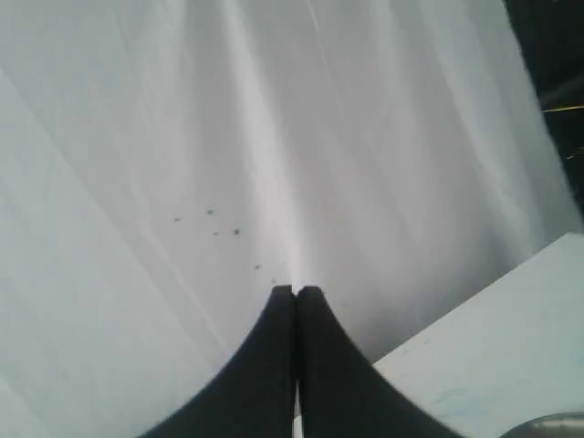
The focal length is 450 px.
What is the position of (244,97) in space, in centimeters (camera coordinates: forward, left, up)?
(70.9, 7.3, 16.0)

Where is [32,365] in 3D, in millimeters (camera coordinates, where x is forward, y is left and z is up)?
(715, 407, -263)

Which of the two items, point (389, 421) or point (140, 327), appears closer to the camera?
point (389, 421)

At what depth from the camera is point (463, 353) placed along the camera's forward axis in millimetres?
767

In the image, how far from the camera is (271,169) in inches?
29.27

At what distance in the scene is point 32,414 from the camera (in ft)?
2.40

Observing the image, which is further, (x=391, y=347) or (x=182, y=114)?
(x=391, y=347)

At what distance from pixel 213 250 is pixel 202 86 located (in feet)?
0.87

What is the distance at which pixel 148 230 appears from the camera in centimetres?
71.0

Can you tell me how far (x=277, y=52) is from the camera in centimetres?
71.0

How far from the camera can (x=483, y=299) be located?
0.87 m

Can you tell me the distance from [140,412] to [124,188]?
39.2cm

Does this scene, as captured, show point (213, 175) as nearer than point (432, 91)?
Yes

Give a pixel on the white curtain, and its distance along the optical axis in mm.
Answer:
(136, 138), 678 mm

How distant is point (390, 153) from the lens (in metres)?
0.80

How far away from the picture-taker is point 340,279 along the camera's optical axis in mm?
825

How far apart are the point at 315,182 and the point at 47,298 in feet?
1.50

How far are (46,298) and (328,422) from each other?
2.461 ft
